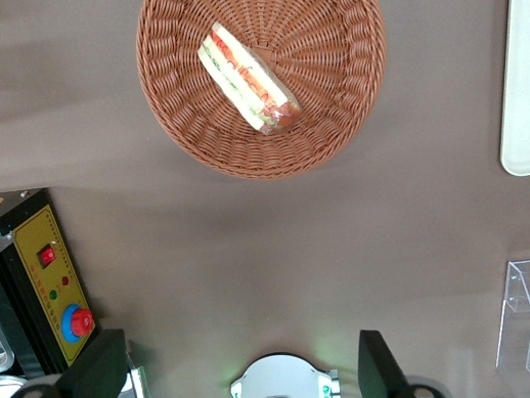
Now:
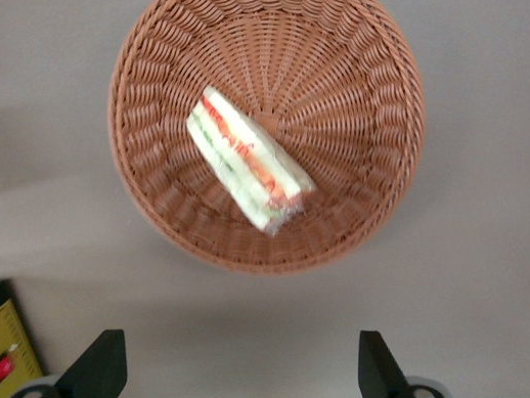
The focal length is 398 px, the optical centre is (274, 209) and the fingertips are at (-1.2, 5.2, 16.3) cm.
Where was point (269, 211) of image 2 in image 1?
[264, 116]
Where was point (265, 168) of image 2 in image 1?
[261, 84]
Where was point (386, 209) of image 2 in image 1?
[355, 125]
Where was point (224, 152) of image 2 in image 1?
[229, 74]
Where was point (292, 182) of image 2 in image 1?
[281, 95]
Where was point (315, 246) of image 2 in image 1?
[299, 156]
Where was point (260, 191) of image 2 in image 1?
[257, 101]
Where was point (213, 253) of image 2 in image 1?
[218, 160]
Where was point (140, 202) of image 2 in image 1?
[160, 117]
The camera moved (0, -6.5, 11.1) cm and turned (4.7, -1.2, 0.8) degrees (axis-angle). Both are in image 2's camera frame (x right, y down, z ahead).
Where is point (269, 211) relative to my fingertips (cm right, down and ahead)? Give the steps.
Same point in image 1: (264, 116)
Lens distortion: small
With the camera's turn undone = (264, 116) rotated by (-4.7, 1.2, -0.8) degrees = (271, 150)
Disparity in y = 150 − 211 = -61 px
Pixels from centre = 150 − 209 = -59 px
Depth = (focal length × move down − pixels from centre × move ahead) ÷ disparity = (398 × (-6.5) − (-59) × 11.1) ÷ (-61) = (-2587 − (-654.9)) ÷ (-61) = -1932.1 ÷ (-61) = 31.7 cm
Right of the camera = (x − centre x) × depth ÷ focal length = (269 − 274) × 31.7 ÷ 398 = -0.4 cm
Down from the camera = (y − centre y) × depth ÷ focal length = (211 − 209) × 31.7 ÷ 398 = 0.2 cm
From the fingertips = (right, down, depth) − fingertips = (-0.4, 0.2, 31.7) − (-1.2, 5.2, 16.3) = (0.8, -5.0, 15.4) cm
Between the fingers? no
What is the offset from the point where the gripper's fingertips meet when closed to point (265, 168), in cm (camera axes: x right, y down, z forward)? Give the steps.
Same point in image 1: (261, 84)
Lens distortion: small
With the camera's turn undone = (261, 84) rotated by (-4.7, 1.2, -0.8) degrees = (268, 119)
Disparity in y = 119 − 168 = -49 px
Pixels from centre = 119 − 209 = -90 px
Depth = (focal length × move down − pixels from centre × move ahead) ÷ disparity = (398 × (-6.5) − (-90) × 11.1) ÷ (-49) = (-2587 − (-999)) ÷ (-49) = -1588 ÷ (-49) = 32.4 cm
Right of the camera = (x − centre x) × depth ÷ focal length = (265 − 274) × 32.4 ÷ 398 = -0.7 cm
Down from the camera = (y − centre y) × depth ÷ focal length = (168 − 209) × 32.4 ÷ 398 = -3.3 cm
From the fingertips = (right, down, depth) − fingertips = (-0.7, -3.3, 32.4) − (-1.2, 5.2, 16.3) = (0.5, -8.5, 16.1) cm
Between the fingers? no
